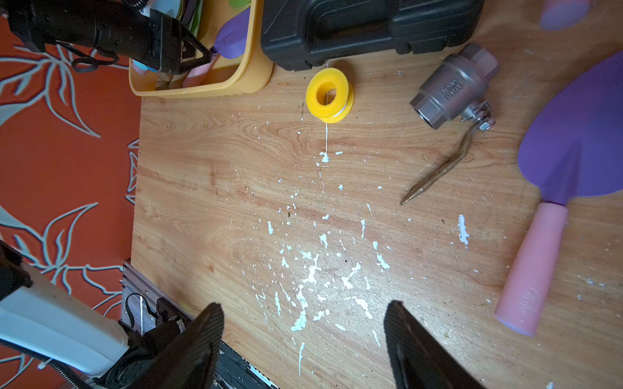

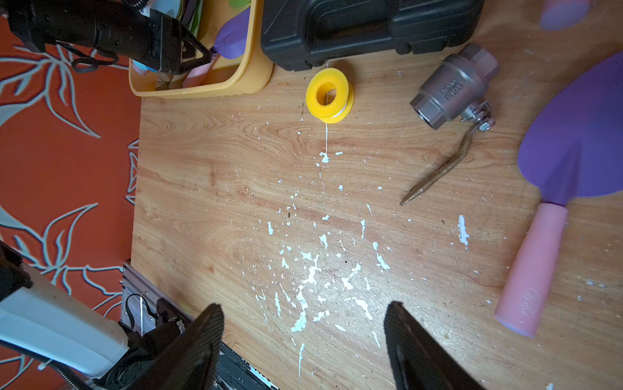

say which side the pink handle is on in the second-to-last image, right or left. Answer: right
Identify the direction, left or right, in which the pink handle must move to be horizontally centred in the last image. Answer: left
